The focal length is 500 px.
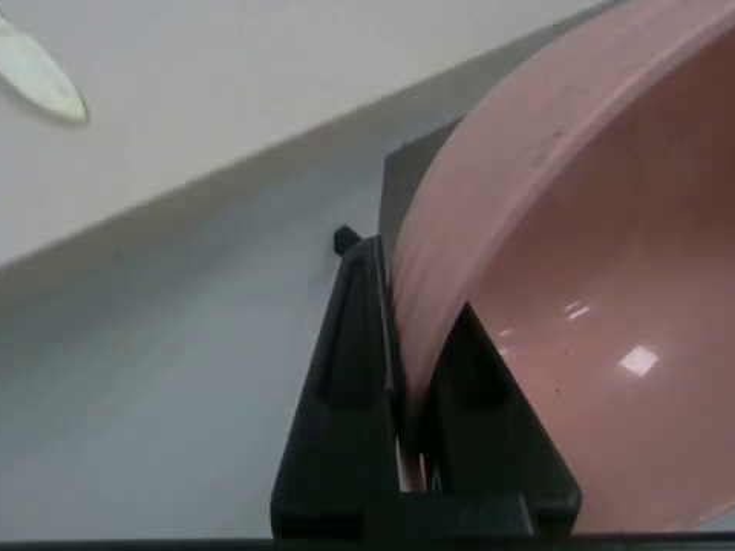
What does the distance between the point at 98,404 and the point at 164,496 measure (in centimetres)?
15.8

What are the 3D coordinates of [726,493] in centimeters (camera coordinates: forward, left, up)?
(14.0, -10.1, -6.1)

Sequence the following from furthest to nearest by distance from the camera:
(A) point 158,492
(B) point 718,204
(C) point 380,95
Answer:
(A) point 158,492, (C) point 380,95, (B) point 718,204

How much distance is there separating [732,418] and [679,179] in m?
0.072

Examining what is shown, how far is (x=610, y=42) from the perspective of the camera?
0.250ft

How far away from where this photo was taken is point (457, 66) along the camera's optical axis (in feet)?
1.031

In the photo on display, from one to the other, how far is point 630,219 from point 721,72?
0.144ft

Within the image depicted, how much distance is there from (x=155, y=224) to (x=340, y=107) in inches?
4.43

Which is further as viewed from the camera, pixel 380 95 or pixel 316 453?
pixel 380 95

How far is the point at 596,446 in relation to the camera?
0.493 feet

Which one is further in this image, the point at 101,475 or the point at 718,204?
the point at 101,475

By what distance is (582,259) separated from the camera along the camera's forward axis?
0.151m

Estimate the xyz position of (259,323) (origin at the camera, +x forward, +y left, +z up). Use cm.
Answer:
(34.2, 7.4, -3.3)

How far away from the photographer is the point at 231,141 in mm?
232

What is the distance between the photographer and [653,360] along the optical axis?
0.157 meters

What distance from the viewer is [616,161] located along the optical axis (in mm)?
133

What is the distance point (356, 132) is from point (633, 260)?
17.0 centimetres

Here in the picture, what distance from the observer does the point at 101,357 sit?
25.7 centimetres

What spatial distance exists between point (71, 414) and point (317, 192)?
0.185 metres

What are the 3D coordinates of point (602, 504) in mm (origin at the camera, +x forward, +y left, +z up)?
(143, -67, -66)

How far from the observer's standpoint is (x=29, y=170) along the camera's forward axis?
0.673ft

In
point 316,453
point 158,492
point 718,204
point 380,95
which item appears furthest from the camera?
point 158,492

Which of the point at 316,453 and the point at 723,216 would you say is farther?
the point at 723,216
